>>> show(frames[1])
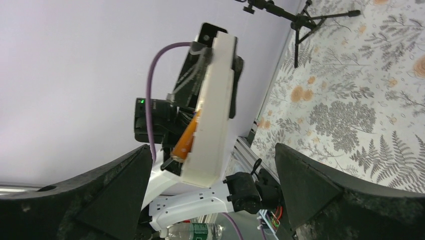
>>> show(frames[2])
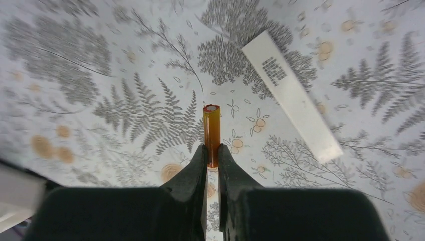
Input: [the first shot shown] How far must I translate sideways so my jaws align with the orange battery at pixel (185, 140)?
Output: Probably 0.8 inches left.
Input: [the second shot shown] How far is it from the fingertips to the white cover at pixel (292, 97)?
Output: Looks like 4.5 inches.
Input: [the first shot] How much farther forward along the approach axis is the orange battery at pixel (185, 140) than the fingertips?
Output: Something like 0.2 inches.
